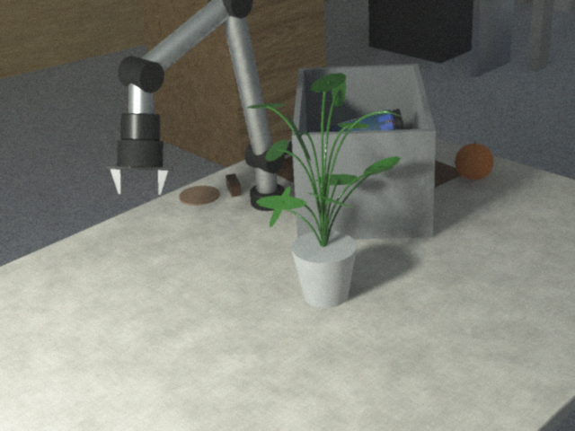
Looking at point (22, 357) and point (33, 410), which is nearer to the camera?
point (33, 410)

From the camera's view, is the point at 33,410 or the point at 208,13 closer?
the point at 33,410

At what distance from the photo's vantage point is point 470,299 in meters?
1.51

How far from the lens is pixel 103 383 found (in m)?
1.36

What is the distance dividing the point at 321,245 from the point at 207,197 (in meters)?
0.47

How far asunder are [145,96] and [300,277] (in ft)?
1.38

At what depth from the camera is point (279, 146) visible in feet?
4.68

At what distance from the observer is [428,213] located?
168.1cm

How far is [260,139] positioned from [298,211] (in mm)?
179

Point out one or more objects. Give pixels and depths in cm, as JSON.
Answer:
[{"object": "block", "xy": [233, 185], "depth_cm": 189.4}]

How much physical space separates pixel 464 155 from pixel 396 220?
28.5cm

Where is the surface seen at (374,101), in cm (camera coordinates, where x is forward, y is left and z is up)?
(197.0, -19.2, 25.2)

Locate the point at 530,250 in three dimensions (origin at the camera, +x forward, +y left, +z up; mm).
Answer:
(1643, -450, -66)

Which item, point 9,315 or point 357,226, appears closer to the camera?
point 9,315

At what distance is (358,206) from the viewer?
1680 millimetres

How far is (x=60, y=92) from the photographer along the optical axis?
4.83 meters

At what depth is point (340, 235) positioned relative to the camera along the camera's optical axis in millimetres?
1530

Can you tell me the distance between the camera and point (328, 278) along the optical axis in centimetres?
147.3
